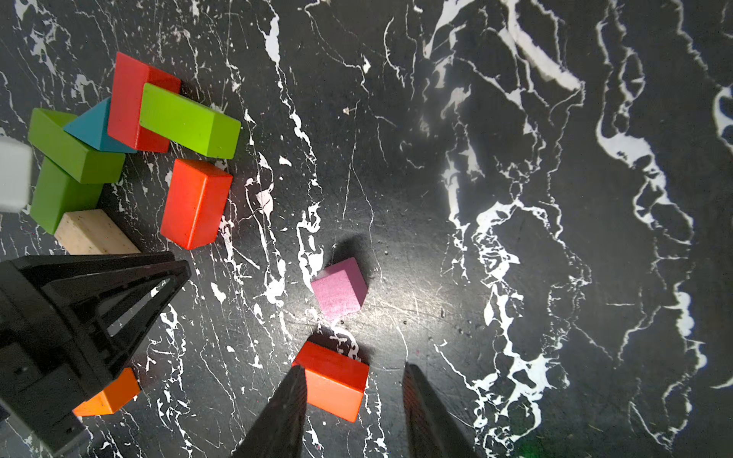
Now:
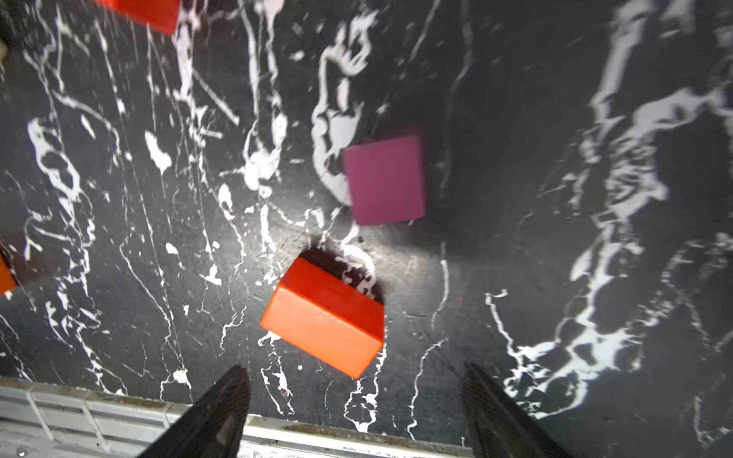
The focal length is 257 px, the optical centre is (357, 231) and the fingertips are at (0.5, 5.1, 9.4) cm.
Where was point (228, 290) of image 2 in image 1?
[267, 371]
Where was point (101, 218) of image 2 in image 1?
[189, 337]
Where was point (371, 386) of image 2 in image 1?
[378, 431]
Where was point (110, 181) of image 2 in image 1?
[193, 313]
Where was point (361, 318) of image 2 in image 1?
[349, 377]
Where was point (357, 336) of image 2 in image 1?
[347, 391]
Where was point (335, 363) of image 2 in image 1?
[341, 414]
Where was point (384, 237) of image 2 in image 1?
[356, 318]
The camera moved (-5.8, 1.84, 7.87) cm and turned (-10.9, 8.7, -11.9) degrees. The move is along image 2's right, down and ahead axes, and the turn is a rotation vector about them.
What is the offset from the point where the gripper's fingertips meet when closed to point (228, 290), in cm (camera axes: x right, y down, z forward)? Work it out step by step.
Same point in image 1: (267, 371)
Lens distortion: small, but non-square pixels can throw off triangulation
Depth by eye: about 16.6 cm
Right of the camera: about -8.3 cm
Down from the camera: about 3.5 cm
Offset = (right, down, depth) - fingertips = (-8.3, 3.5, 16.6) - (0.5, 5.1, 9.4) = (-8.8, -1.6, 7.2) cm
Would closing now pinch that exact spot? no
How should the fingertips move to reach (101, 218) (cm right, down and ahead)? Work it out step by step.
Same point in image 1: (189, 337)
Lens distortion: small, but non-square pixels can throw off triangulation
Depth by eye: about 16.0 cm
Right of the camera = (x - centre x) * depth / focal length = (101 - 357) * 16.0 / 257 = -15.9 cm
Down from the camera = (y - centre y) * depth / focal length = (218 - 231) * 16.0 / 257 = -0.8 cm
Offset = (right, down, depth) - fingertips = (-15.9, -0.8, 16.0) - (0.5, 5.1, 9.4) = (-16.4, -5.9, 6.6) cm
Would closing now pinch that exact spot? no
